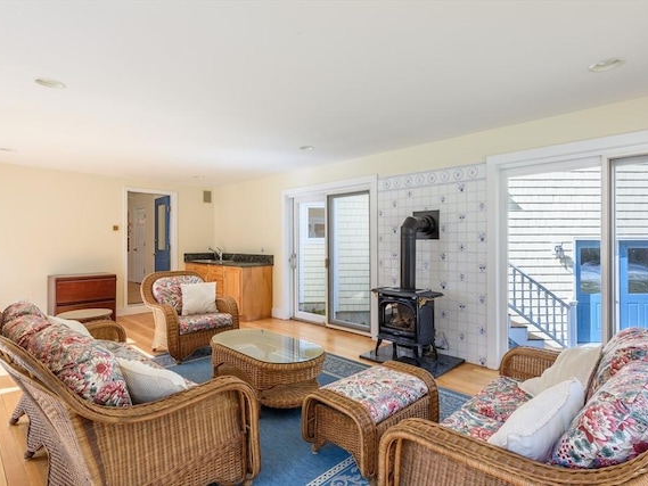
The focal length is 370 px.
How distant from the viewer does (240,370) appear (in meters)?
2.68

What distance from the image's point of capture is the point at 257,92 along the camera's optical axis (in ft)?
8.52

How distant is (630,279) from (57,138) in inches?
210

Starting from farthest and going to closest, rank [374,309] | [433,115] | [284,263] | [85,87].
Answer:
1. [284,263]
2. [374,309]
3. [433,115]
4. [85,87]

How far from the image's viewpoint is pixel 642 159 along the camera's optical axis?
2.73 meters

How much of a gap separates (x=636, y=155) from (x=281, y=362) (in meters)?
3.04

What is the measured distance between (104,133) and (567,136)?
164 inches

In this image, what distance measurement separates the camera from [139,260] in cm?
852

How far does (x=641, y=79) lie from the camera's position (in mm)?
2347

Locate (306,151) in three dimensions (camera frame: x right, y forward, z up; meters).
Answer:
(-0.20, 4.29, 1.06)

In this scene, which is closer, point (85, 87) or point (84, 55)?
point (84, 55)

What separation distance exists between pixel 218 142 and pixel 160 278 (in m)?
1.66

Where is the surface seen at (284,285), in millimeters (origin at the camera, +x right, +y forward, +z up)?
(-609, 5694, -650)

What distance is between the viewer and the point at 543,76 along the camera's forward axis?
2.33 meters

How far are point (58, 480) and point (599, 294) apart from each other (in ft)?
12.3

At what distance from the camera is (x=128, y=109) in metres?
2.94

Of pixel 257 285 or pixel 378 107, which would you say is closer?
pixel 378 107

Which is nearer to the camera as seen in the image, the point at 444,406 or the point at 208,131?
the point at 444,406

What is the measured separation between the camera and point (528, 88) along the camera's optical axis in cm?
250

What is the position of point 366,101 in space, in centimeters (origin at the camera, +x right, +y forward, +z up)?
(32, 277, 106)

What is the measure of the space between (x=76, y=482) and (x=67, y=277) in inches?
176

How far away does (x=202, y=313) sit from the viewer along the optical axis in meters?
4.04

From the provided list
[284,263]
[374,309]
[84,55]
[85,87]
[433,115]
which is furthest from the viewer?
[284,263]
